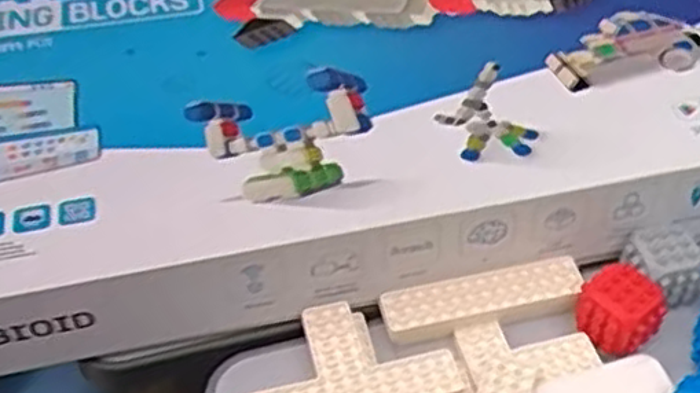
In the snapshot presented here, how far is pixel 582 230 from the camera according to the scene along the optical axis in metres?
0.433

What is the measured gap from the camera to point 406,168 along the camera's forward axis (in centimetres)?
42.8

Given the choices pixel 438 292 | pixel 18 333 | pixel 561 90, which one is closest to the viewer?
pixel 18 333

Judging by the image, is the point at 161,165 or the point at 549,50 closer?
the point at 161,165

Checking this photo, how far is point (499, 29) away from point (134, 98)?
0.707 feet

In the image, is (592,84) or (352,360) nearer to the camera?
(352,360)

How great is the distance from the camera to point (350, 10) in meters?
0.531

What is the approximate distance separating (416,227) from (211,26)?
19.3cm

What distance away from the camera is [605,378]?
1.311ft

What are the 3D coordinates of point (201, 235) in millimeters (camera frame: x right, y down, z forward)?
(-66, 18, 393)

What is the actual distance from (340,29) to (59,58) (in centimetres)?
15.9

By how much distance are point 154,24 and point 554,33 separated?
236mm

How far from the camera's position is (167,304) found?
40.0 cm

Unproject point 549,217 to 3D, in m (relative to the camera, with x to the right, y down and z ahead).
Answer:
(0.098, 0.010, 0.421)

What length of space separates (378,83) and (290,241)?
0.412 feet

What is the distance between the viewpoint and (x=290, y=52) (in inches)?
19.64

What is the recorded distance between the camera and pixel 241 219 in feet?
1.325

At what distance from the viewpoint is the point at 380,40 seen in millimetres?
506

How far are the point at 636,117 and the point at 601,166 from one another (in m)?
0.047

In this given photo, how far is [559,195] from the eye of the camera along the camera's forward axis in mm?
412

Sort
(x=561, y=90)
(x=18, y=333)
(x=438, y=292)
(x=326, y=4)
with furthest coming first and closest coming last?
(x=326, y=4) → (x=561, y=90) → (x=438, y=292) → (x=18, y=333)

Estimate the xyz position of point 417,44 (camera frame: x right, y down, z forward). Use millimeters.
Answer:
(39, -88, 502)

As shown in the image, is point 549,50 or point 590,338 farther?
point 549,50
